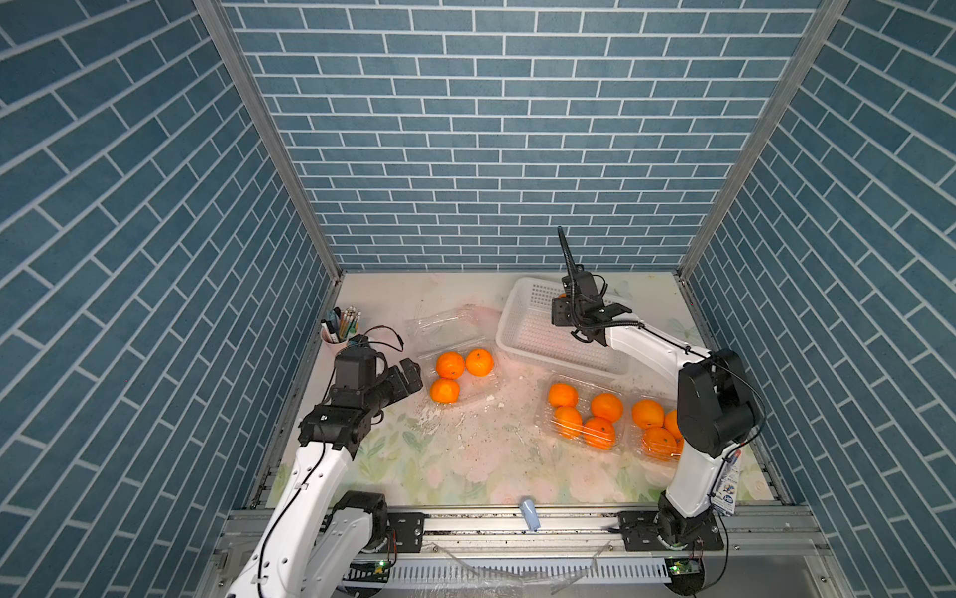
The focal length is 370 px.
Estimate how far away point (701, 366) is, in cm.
52.4
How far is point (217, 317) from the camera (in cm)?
74.0
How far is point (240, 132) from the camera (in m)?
0.819
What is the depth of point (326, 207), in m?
1.072
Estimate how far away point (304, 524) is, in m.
0.440
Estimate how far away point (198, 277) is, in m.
0.695
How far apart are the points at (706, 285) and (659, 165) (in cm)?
42.2
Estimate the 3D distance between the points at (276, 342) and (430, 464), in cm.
50.7
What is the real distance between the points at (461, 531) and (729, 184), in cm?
109.8
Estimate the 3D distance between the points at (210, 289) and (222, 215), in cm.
15.8
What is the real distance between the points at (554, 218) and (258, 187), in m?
0.779
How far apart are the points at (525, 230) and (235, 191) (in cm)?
74.2
